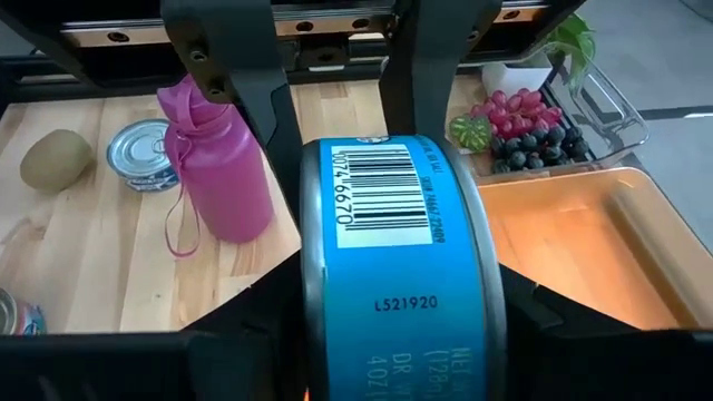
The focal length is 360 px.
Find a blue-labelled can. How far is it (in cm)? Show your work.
Pixel: (404, 300)
Edge pixels: (303, 274), (498, 265)
Size in pixels = √((498 - 303)² + (274 - 265)²) = 195 px
True size ≈ 3.4 cm
Distance = focal length × true size / size in pixels = 360 × 3.4 / 195 = 6.3 cm
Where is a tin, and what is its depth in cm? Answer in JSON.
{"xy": [137, 157], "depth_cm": 39.7}
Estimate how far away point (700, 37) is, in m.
2.202
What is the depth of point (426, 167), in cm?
7.4
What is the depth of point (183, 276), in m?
0.357
